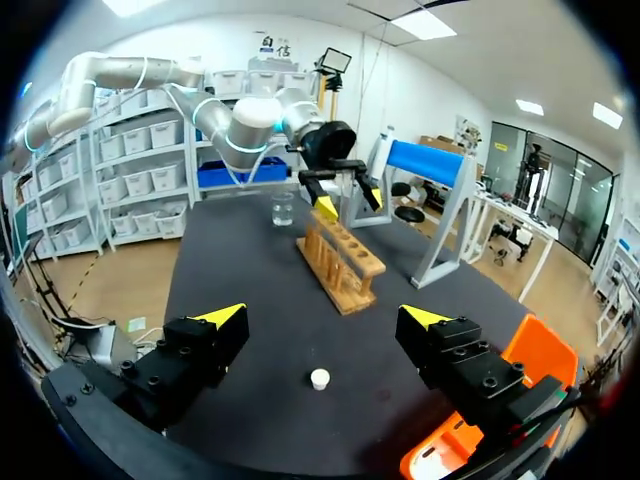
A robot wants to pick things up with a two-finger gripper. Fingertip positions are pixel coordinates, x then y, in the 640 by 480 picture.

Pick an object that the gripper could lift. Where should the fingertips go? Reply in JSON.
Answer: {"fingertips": [[302, 380], [336, 384]]}

